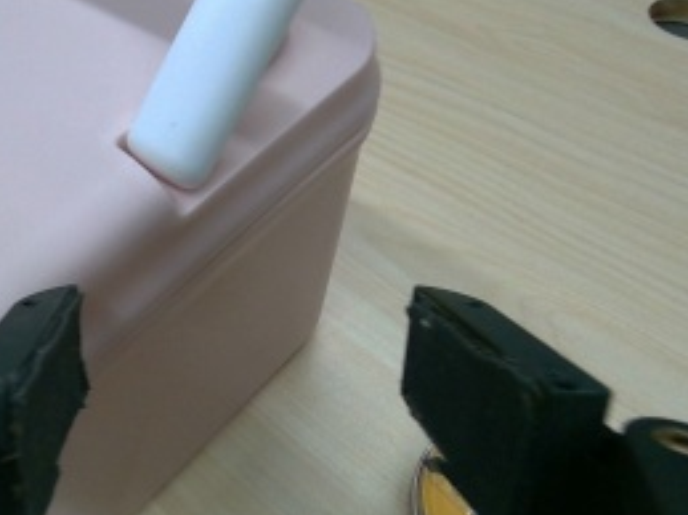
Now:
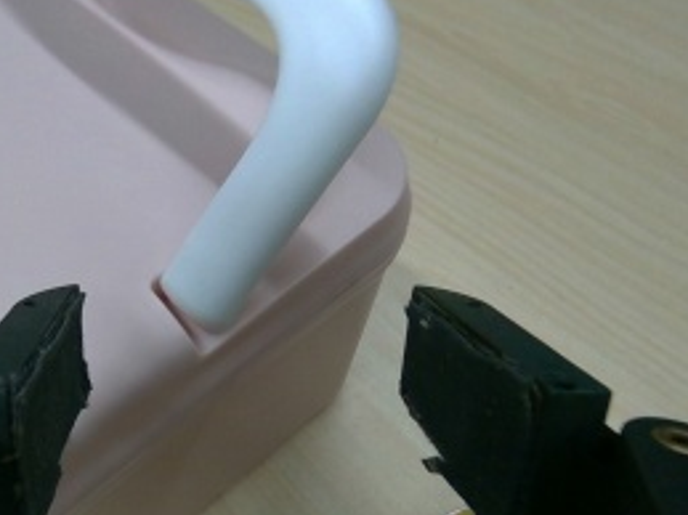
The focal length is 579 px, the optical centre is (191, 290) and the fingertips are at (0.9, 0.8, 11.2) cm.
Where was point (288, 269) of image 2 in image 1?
[261, 126]
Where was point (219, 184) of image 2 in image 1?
[174, 36]
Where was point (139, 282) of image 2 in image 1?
[103, 144]
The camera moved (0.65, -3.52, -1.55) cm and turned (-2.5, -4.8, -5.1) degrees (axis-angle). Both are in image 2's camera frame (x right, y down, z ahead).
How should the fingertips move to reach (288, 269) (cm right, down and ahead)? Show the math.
Same point in image 1: (261, 126)
Lens distortion: small
Corrected for the turn = (261, 126) rotated by (2.5, 4.8, 5.1) degrees = (328, 105)
Disparity in y = 105 − 269 = -164 px
Pixels from centre = 105 − 290 = -185 px
Depth = (focal length × move down − pixels from centre × move ahead) / disparity = (579 × (-3.52) − (-185) × (-1.55)) / (-164) = (-2038.08 − 286.75) / (-164) = -2324.83 / (-164) = 14.2 cm
Right of the camera = (x − centre x) × depth / focal length = (288 − 191) × 14.2 / 579 = 2.4 cm
Down from the camera = (y − centre y) × depth / focal length = (269 − 290) × 14.2 / 579 = -0.5 cm
From the fingertips = (right, down, depth) − fingertips = (2.4, -0.5, 14.2) − (0.9, 0.8, 11.2) = (1.5, -1.3, 3.0) cm
Between the fingers? no
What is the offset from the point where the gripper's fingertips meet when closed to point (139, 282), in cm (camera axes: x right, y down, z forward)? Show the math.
Same point in image 1: (103, 144)
Lens distortion: small
Corrected for the turn = (103, 144) rotated by (2.5, 4.8, 5.1) degrees = (166, 113)
Disparity in y = 113 − 282 = -169 px
Pixels from centre = 113 − 290 = -177 px
Depth = (focal length × move down − pixels from centre × move ahead) / disparity = (579 × (-3.52) − (-177) × (-1.55)) / (-169) = (-2038.08 − 274.35) / (-169) = -2312.43 / (-169) = 13.7 cm
Right of the camera = (x − centre x) × depth / focal length = (139 − 191) × 13.7 / 579 = -1.2 cm
Down from the camera = (y − centre y) × depth / focal length = (282 − 290) × 13.7 / 579 = -0.2 cm
From the fingertips = (right, down, depth) − fingertips = (-1.2, -0.2, 13.7) − (0.9, 0.8, 11.2) = (-2.1, -1.0, 2.5) cm
Between the fingers? no
